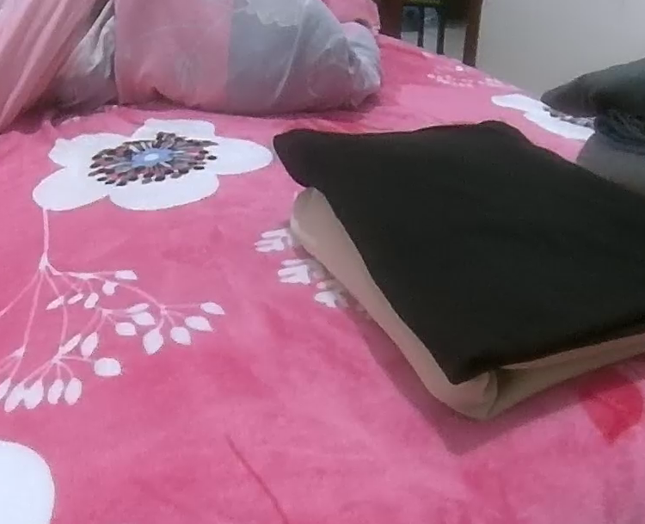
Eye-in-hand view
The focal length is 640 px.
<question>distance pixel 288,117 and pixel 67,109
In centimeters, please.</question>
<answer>29.4 centimeters</answer>
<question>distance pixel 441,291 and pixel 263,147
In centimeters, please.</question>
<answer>41.0 centimeters</answer>
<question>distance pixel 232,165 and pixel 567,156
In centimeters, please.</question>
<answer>36.5 centimeters</answer>
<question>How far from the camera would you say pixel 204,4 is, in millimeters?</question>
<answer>718 millimeters</answer>
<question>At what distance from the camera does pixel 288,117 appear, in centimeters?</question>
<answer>76.3 centimeters</answer>
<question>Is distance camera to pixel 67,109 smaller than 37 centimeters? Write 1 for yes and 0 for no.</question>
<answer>0</answer>
